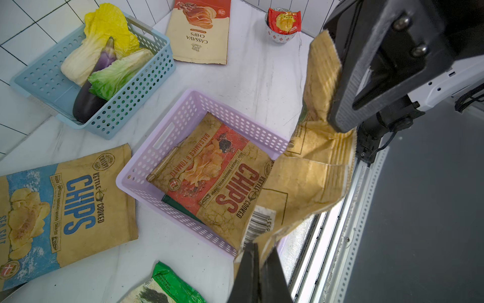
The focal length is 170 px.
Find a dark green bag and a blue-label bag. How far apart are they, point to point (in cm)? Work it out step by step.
Dark green bag: at (180, 209), depth ~ 38.2 cm
Blue-label bag: at (65, 204), depth ~ 35.3 cm
Difference across the image ~ 22.9 cm
Depth difference = 38.2 - 35.3 = 2.9 cm
Straight-line distance = sqrt(difference across the image**2 + depth difference**2) = sqrt(22.9**2 + 2.9**2) = 23.1 cm
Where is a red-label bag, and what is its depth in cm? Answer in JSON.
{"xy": [216, 170], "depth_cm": 39.6}
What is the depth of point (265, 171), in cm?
39.5
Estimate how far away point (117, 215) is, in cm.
35.5
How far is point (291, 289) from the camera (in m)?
0.363
